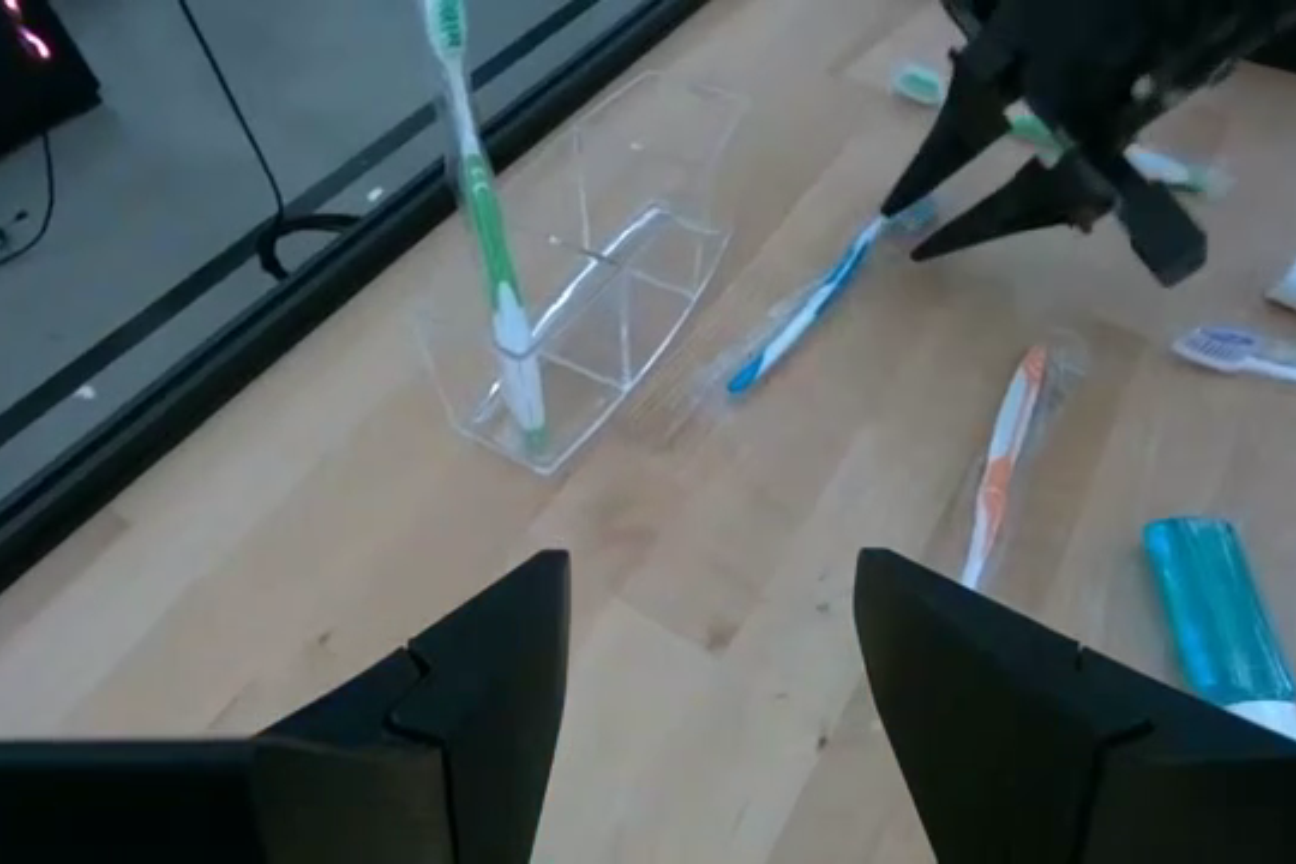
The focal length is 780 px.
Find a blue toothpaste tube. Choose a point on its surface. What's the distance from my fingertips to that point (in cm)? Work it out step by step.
Where the fingertips would meet: pixel (709, 575), depth ≈ 11.0 cm
Blue toothpaste tube: pixel (1225, 637), depth ≈ 26.7 cm
Ahead = object depth - fingertip depth = 26.7 - 11.0 = 15.7 cm
Right of the fingertips ≈ 19.4 cm
Down from the fingertips ≈ 4.9 cm
Distance = √(ahead² + right² + down²) = √(15.7² + 19.4² + 4.9²) = 25.4 cm
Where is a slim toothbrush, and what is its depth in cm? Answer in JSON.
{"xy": [915, 217], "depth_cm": 42.4}
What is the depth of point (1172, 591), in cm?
28.3
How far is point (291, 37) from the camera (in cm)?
218.4
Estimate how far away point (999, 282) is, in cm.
39.4
